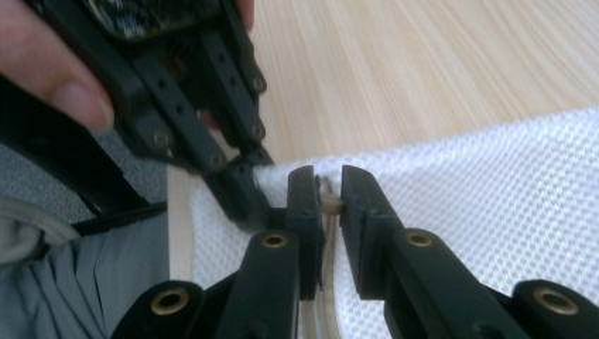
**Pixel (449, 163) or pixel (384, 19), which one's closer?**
pixel (449, 163)

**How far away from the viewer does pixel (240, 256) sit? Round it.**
0.16 m

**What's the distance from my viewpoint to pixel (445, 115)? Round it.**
0.19 m

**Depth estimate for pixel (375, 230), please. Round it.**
0.07 m

